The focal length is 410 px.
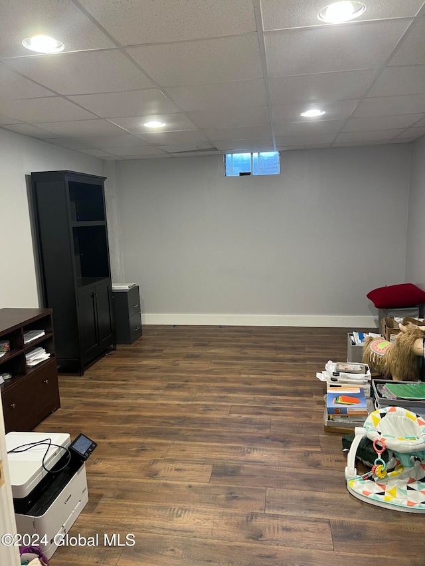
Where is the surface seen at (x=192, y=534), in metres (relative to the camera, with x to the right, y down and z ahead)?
(-0.10, 1.28, 2.07)

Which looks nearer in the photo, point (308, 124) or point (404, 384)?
point (404, 384)

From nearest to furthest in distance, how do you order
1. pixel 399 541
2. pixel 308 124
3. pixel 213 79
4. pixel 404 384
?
pixel 399 541 < pixel 213 79 < pixel 404 384 < pixel 308 124

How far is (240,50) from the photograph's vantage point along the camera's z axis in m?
2.09

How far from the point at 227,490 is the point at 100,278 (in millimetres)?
3114

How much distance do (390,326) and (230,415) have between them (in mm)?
2080

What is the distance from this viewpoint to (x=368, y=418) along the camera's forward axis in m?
2.50

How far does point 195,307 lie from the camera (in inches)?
238

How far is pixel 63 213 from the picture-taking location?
4004 millimetres

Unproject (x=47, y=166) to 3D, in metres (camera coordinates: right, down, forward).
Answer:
(-1.77, -1.25, 4.36)

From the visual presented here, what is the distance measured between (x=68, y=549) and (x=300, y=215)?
15.2 ft

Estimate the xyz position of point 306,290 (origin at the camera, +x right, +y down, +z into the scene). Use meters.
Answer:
(1.32, 0.10, 5.71)

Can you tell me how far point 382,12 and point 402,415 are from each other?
6.97ft

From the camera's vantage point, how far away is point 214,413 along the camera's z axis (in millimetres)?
3324

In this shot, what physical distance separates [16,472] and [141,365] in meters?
2.55

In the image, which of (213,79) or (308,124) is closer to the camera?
(213,79)

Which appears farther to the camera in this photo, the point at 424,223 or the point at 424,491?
the point at 424,223

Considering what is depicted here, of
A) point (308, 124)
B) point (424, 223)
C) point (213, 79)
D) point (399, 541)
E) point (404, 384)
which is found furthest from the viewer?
point (424, 223)

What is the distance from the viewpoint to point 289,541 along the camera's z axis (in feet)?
6.55

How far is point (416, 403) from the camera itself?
8.98 feet

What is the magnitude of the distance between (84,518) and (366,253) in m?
4.61

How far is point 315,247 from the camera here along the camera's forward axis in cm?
561

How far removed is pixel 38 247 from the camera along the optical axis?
415 cm
